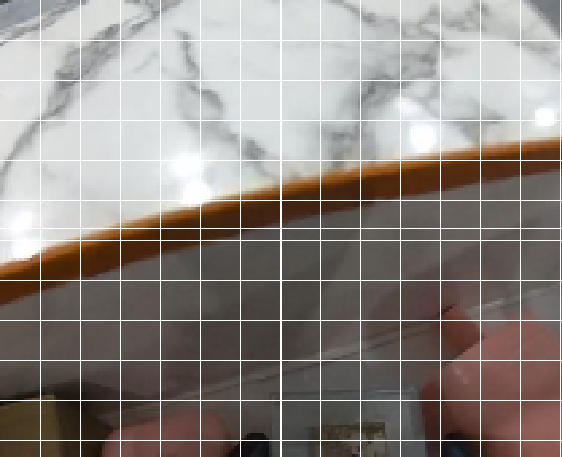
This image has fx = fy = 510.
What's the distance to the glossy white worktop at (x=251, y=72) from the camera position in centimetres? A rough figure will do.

29

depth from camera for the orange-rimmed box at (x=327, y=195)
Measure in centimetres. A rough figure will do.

10

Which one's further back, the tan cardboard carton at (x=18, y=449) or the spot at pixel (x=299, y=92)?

spot at pixel (x=299, y=92)

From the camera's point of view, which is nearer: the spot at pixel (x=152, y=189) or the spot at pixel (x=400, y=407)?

spot at pixel (x=400, y=407)

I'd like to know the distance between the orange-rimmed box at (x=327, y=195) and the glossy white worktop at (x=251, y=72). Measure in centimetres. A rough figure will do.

21

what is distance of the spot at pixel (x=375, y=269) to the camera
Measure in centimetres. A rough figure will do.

14

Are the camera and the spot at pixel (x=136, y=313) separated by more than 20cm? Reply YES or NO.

NO

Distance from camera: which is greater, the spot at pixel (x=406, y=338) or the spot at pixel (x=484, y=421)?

spot at pixel (x=406, y=338)

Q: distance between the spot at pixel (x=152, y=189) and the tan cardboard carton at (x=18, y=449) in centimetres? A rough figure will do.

15

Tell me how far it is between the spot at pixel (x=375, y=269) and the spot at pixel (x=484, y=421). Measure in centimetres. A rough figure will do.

6

